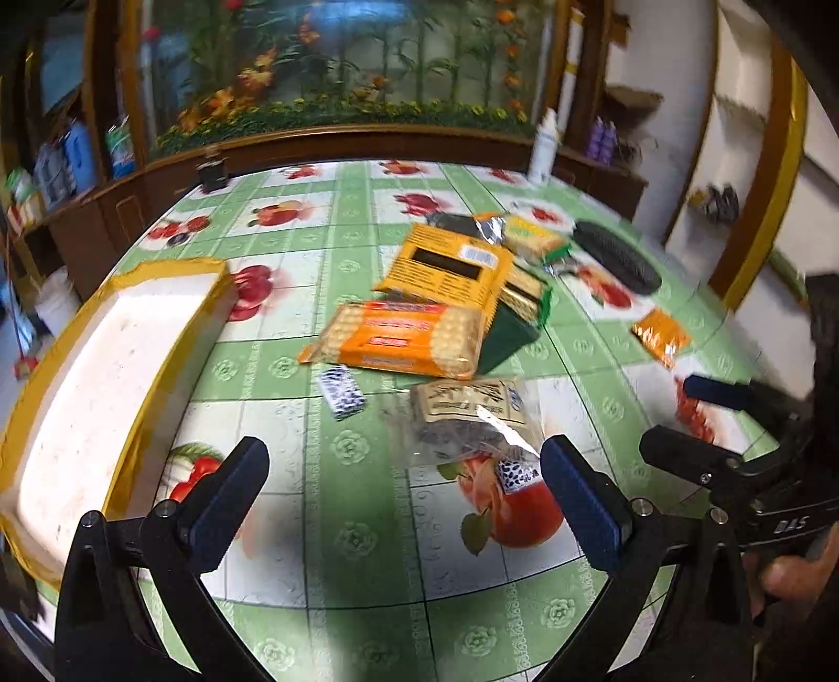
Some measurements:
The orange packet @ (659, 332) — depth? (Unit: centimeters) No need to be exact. About 27 centimeters from the camera.
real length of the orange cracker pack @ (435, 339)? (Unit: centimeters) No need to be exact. I make the orange cracker pack @ (435, 339) about 11 centimeters.
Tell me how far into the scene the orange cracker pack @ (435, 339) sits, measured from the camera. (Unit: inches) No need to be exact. Estimated at 8 inches.
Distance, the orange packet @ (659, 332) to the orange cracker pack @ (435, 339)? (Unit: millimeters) ~265 millimeters
